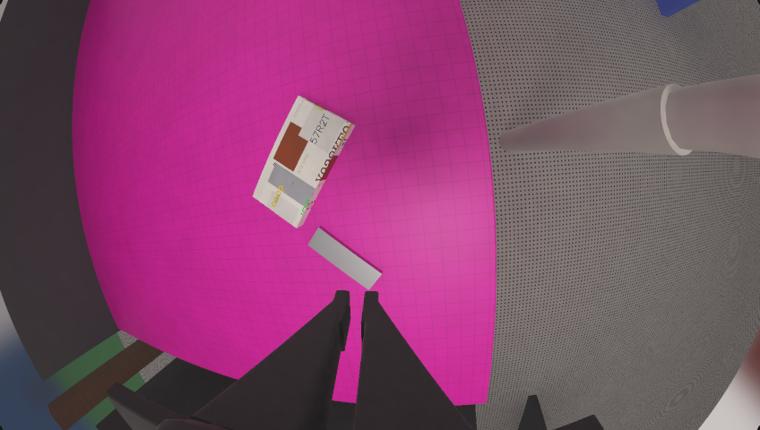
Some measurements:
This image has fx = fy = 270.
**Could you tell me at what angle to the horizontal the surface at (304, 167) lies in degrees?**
0 degrees.

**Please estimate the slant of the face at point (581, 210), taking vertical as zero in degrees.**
90 degrees.

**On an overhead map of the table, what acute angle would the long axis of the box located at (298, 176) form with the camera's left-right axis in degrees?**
59 degrees.

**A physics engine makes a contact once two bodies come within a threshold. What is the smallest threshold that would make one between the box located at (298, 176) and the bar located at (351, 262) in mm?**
19 millimetres.

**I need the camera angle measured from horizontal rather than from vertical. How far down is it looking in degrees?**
73 degrees.

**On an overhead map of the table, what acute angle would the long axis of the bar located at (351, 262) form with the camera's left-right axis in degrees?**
34 degrees.

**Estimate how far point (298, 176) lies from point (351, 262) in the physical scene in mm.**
110 millimetres.

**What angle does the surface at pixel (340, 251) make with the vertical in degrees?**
89 degrees.

